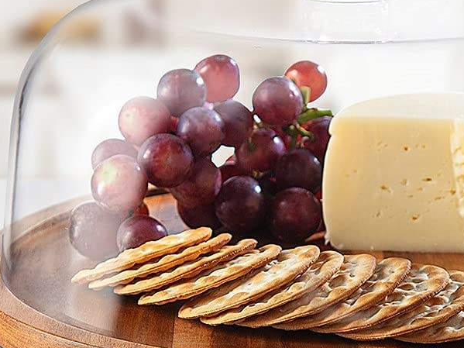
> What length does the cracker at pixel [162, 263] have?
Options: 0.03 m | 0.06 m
0.06 m
